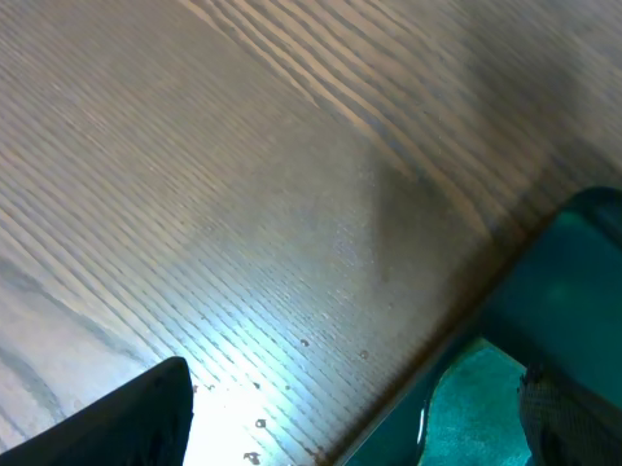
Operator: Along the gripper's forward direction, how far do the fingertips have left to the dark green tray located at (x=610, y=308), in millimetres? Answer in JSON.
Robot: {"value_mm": 136}
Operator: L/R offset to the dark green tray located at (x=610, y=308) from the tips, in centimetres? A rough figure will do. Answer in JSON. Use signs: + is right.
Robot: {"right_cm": 15}
